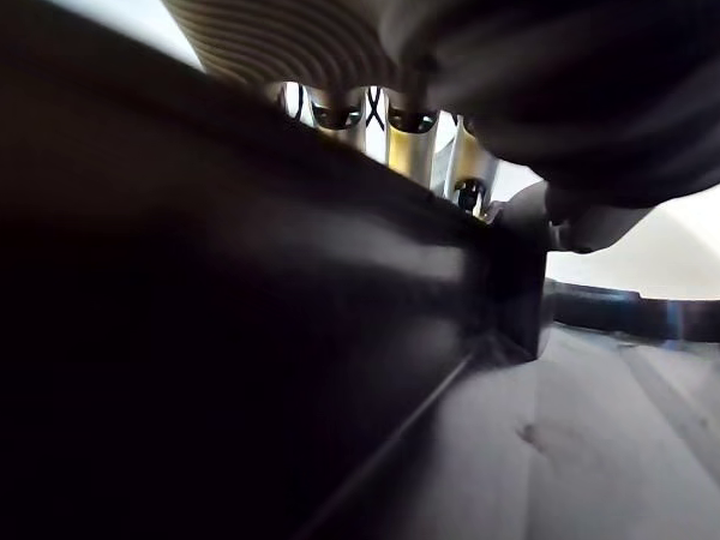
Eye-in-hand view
Q1. Does pixel (303, 215) appear deeper in the image than pixel (609, 239)? True or false?
A1. False.

Q2. Next, the distance between pixel (317, 51) and pixel (694, 66).
A2. About 5.6 cm.

Q3. Find out if pixel (694, 66) is farther than 9 cm from the camera
True or false?
A3. False.

Q4. What depth does the camera see pixel (400, 195) at?
A4. About 8.0 cm.

Q5. Find the distance between pixel (681, 525) and the camera.
A5. About 9.3 cm.

